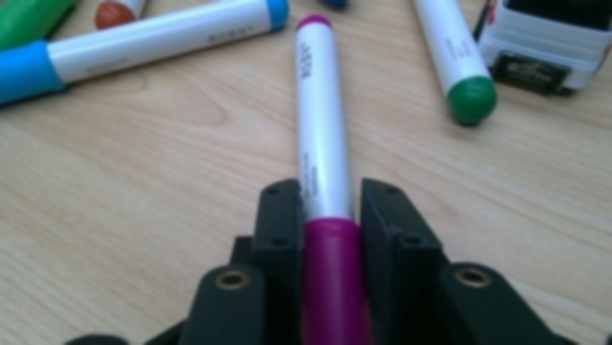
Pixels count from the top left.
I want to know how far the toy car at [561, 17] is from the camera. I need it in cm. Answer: 13 centimetres
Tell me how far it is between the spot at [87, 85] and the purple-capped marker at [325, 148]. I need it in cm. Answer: 10 centimetres
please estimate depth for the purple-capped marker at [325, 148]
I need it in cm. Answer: 10 centimetres
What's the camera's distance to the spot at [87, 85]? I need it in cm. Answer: 15 centimetres
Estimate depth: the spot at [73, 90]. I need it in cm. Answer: 15 centimetres
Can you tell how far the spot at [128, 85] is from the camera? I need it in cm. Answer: 15 centimetres
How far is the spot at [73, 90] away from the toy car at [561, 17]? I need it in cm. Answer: 17 centimetres
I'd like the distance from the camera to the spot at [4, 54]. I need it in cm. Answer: 14 centimetres
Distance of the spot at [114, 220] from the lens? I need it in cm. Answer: 12 centimetres
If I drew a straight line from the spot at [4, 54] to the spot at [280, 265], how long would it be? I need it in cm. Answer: 13 centimetres
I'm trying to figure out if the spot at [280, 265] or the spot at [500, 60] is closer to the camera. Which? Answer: the spot at [280, 265]
